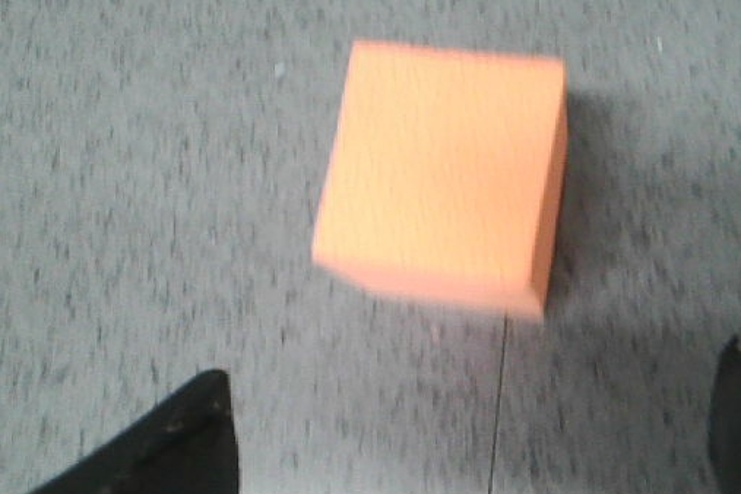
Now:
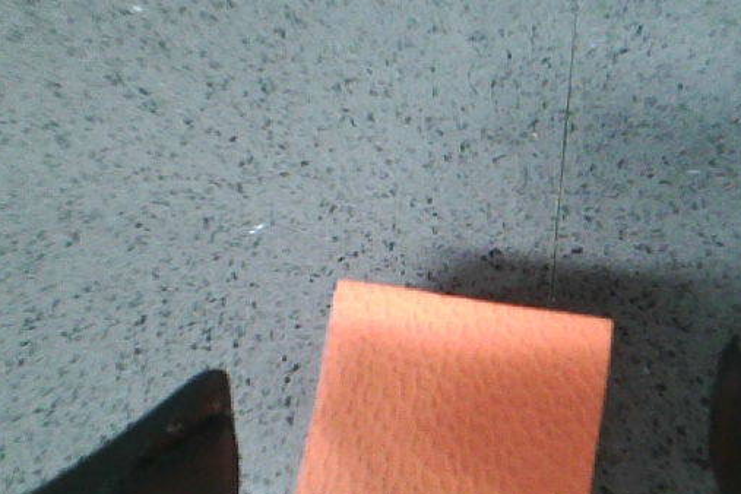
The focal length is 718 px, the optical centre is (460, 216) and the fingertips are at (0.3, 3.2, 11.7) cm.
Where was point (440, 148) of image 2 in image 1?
[434, 1]
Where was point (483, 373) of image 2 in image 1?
[464, 108]
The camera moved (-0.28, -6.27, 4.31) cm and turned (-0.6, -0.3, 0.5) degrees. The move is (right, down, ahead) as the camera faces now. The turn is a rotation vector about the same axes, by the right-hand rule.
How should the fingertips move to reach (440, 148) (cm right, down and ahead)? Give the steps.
In image 1: (434, 1)
Lens distortion: small
With the camera's turn undone = (434, 1) rotated by (0.6, 0.3, -0.5) degrees = (436, -7)
Shift in y = -7 - 148 = -155 px
Pixels from centre = -7 - 216 = -223 px
Depth = (focal length * move down - pixels from centre * move ahead) / shift = (718 * (-6.27) - (-223) * 4.31) / (-155) = (-4501.86 - (-961.13)) / (-155) = -3540.73 / (-155) = 22.8 cm
Right of the camera = (x - centre x) * depth / focal length = (440 - 460) * 22.8 / 718 = -0.6 cm
Down from the camera = (y - centre y) * depth / focal length = (148 - 216) * 22.8 / 718 = -2.2 cm
Offset = (right, down, depth) - fingertips = (-0.6, -2.2, 22.8) - (0.3, 3.2, 11.7) = (-0.9, -5.4, 11.1) cm
Between the fingers? no
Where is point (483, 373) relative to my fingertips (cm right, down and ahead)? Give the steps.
In image 1: (464, 108)
Lens distortion: small
With the camera's turn undone = (464, 108) rotated by (0.6, 0.3, -0.5) degrees = (467, 100)
Shift in y = 100 - 373 = -273 px
Pixels from centre = 100 - 216 = -116 px
Depth = (focal length * move down - pixels from centre * move ahead) / shift = (718 * (-6.27) - (-116) * 4.31) / (-273) = (-4501.86 - (-499.96)) / (-273) = -4001.9 / (-273) = 14.7 cm
Right of the camera = (x - centre x) * depth / focal length = (483 - 460) * 14.7 / 718 = 0.5 cm
Down from the camera = (y - centre y) * depth / focal length = (373 - 216) * 14.7 / 718 = 3.2 cm
Offset = (right, down, depth) - fingertips = (0.5, 3.2, 14.7) - (0.3, 3.2, 11.7) = (0.2, 0.0, 3.0) cm
Between the fingers? no
